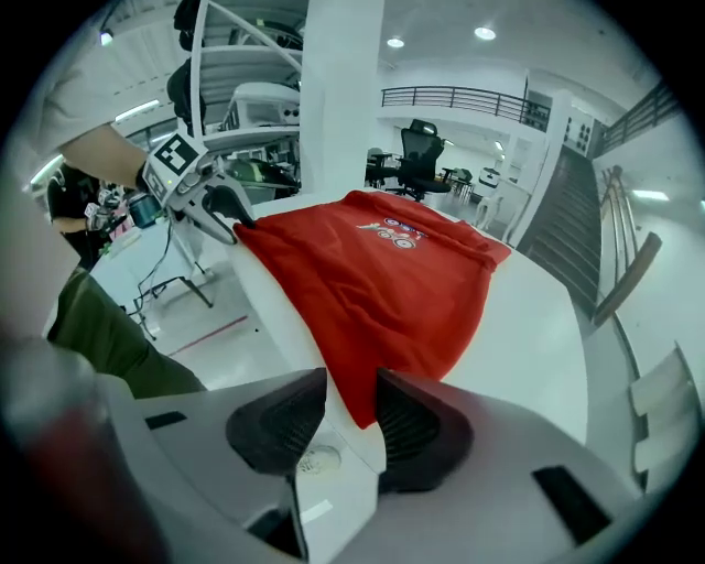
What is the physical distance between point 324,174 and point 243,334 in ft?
3.230

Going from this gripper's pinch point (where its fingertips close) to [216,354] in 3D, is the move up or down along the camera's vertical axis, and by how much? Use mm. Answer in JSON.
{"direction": "down", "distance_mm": 336}

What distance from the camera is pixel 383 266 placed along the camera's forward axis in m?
0.215

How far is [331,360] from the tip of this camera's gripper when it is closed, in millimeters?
23

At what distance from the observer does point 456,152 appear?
4066 millimetres

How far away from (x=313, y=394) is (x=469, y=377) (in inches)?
5.49

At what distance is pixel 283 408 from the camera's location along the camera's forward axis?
2.41 inches

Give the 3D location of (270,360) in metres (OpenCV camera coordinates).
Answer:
(-0.444, 0.397, 0.805)

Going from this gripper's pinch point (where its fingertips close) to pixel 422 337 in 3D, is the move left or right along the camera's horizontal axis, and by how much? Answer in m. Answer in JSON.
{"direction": "right", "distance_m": 0.071}

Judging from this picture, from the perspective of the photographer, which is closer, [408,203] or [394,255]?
[394,255]

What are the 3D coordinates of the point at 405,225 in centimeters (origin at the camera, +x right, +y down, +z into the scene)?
(12.1, -14.1, 35.4)

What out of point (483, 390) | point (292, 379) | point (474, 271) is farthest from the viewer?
point (474, 271)

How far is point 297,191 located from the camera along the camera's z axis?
890mm

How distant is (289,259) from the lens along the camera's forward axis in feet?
0.658

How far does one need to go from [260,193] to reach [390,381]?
102.6 centimetres

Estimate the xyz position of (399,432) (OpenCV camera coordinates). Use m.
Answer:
(0.027, 0.084, 0.076)

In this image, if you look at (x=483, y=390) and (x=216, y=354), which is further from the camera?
(x=216, y=354)

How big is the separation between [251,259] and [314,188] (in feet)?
2.179

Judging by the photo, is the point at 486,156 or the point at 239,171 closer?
the point at 239,171

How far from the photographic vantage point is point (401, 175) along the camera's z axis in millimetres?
1630

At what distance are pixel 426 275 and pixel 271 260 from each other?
0.694 feet

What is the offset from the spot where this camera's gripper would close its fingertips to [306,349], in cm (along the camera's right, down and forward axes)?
(-3.2, 0.1, 2.9)

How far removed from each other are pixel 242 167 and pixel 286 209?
2.144ft

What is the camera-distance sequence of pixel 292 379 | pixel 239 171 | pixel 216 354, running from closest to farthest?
pixel 292 379 < pixel 239 171 < pixel 216 354

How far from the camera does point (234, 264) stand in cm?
21.1

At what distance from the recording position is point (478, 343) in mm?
151

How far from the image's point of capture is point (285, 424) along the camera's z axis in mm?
63
